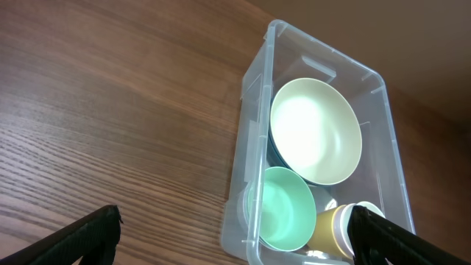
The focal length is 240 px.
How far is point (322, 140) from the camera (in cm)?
48.5
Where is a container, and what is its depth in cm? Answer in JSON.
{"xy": [293, 57], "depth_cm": 46.3}
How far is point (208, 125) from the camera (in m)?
0.429
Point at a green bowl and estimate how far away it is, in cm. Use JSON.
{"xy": [288, 205], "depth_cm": 40.2}
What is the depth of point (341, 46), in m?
0.684
